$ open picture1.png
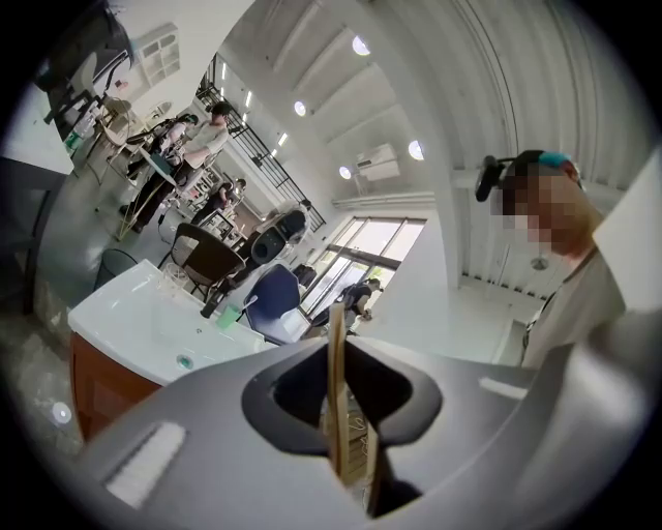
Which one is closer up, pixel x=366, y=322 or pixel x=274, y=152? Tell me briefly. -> Pixel x=366, y=322 is closer to the camera.
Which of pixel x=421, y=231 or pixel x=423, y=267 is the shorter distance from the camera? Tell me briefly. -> Pixel x=423, y=267 is closer to the camera.
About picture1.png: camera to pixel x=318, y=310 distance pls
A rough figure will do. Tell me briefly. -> The camera is 4.4 m from pixel x=318, y=310.
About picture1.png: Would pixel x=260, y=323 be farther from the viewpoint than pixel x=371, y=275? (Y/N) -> N.
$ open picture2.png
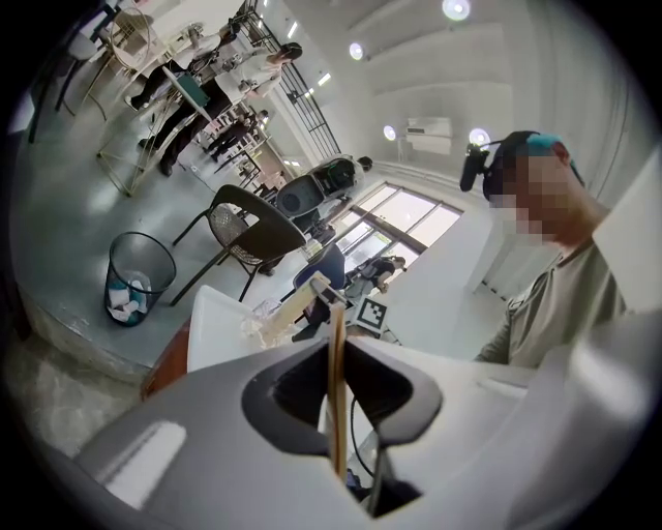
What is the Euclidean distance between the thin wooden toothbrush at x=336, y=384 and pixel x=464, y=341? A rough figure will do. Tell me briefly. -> Estimated: 3.1 m.
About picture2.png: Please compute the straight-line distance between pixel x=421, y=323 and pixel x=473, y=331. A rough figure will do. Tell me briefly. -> Somewhere around 0.9 m.
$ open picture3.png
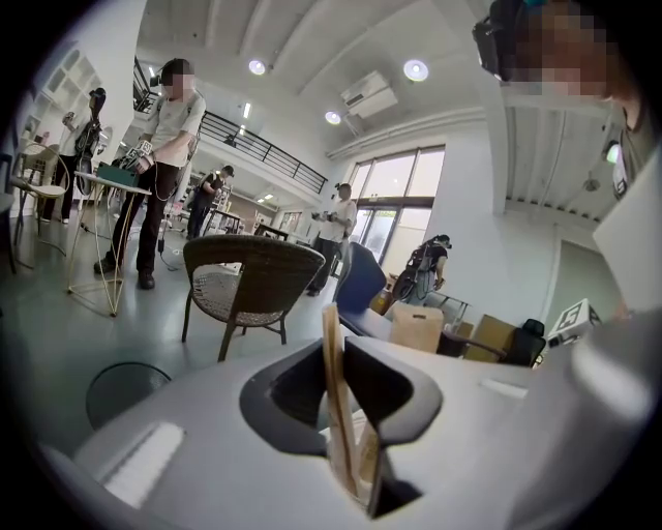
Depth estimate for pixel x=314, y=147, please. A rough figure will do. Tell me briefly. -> I'd say 4.9 m.
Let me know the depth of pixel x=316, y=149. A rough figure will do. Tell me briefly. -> The depth is 5.0 m.
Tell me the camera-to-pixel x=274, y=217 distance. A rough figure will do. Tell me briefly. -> Its depth is about 6.0 m.
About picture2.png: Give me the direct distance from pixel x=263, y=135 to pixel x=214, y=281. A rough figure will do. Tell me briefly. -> It's about 5.2 m.
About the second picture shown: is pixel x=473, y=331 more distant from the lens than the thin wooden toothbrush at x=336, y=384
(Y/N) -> Y.
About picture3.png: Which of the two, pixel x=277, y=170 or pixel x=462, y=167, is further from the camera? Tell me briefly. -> The more distant is pixel x=277, y=170.
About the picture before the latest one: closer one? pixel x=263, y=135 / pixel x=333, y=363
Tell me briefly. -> The closer one is pixel x=333, y=363.
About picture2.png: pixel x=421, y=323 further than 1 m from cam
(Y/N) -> Y.
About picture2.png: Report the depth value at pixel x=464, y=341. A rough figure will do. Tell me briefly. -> 1.9 m from the camera.
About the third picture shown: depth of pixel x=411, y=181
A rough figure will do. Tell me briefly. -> 3.5 m or so.
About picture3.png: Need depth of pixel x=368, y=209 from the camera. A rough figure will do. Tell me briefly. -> Somewhere near 4.4 m.
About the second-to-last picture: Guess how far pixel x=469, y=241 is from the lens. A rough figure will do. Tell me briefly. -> Its depth is about 2.7 m.
